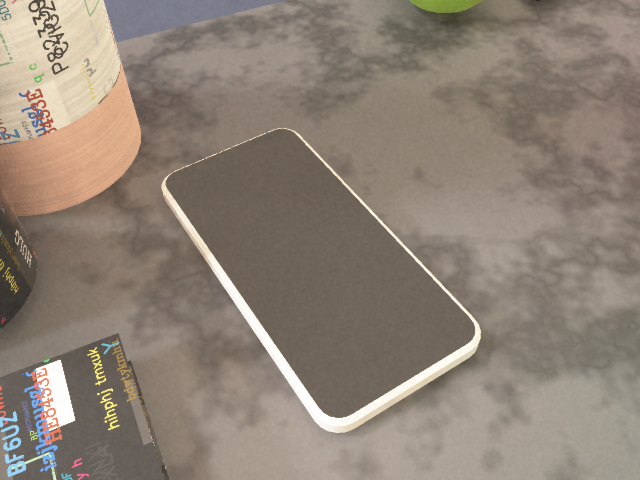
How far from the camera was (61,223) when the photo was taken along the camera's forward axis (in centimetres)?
28.8

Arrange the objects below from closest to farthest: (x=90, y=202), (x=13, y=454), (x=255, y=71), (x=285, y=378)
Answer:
(x=13, y=454) < (x=285, y=378) < (x=90, y=202) < (x=255, y=71)

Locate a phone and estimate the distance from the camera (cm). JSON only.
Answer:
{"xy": [320, 278], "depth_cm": 25.5}

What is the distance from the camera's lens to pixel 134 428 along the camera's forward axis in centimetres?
20.6

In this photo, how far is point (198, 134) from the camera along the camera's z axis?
32.4cm

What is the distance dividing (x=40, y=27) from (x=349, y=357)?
0.522ft

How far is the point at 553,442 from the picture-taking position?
0.720ft

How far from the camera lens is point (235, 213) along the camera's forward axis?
278mm

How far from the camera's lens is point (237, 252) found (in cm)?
26.5

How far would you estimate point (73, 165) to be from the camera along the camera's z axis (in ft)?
0.925

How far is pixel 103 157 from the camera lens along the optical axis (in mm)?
292

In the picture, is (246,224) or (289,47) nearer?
(246,224)

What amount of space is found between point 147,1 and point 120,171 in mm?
423

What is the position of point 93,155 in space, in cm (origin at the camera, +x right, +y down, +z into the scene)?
(-9.6, -3.6, 28.6)

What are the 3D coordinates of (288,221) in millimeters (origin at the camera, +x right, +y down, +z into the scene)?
(-13, -8, 275)

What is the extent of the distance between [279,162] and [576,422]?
158mm

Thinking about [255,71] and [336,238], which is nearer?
[336,238]

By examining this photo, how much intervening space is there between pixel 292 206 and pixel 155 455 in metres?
0.118
